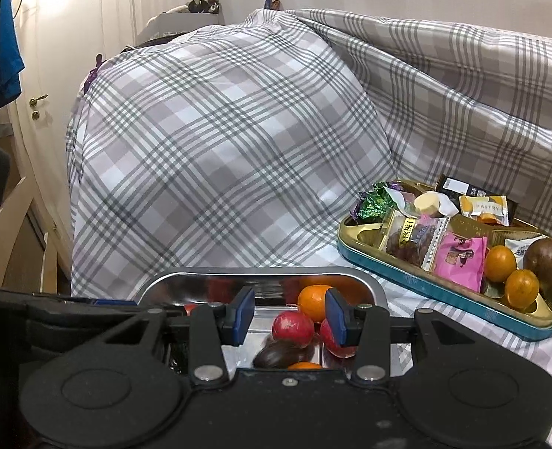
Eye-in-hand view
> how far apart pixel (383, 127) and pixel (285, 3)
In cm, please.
40.0 cm
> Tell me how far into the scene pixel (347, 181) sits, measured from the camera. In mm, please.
413 mm
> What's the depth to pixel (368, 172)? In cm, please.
42.6 cm
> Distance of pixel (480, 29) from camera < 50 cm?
yep
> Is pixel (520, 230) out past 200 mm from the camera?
yep
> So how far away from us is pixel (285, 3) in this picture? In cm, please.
50.4 cm
